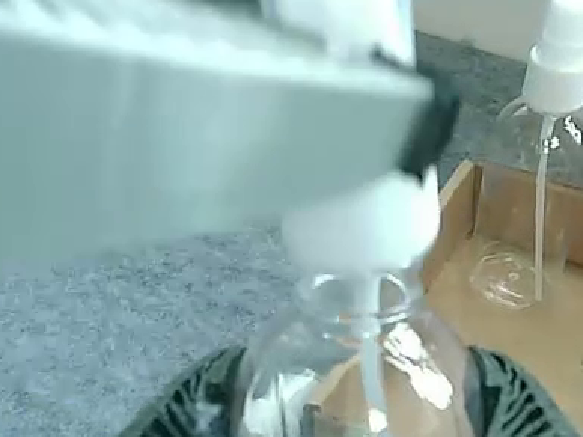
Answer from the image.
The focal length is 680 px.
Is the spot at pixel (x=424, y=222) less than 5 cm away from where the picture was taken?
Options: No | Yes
No
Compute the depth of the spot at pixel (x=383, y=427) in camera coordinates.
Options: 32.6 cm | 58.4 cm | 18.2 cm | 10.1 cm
10.1 cm
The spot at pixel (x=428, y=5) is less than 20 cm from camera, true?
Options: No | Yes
No
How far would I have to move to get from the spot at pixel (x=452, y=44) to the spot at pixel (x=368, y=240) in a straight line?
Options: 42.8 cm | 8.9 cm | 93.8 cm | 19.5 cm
42.8 cm
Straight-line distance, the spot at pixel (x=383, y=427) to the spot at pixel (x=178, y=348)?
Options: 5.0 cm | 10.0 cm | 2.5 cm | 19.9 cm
19.9 cm
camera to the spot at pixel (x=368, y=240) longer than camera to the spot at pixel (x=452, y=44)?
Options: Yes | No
No
